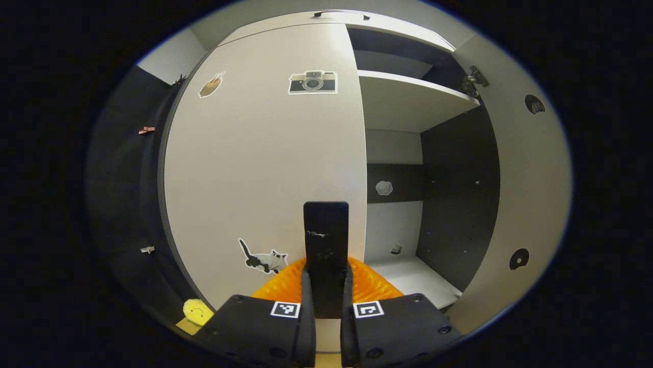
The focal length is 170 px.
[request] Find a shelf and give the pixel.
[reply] x=408, y=97
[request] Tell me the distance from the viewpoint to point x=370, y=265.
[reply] 46.1 centimetres.
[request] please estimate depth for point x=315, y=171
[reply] 14.4 centimetres.
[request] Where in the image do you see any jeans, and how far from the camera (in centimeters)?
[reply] Can't see any jeans.
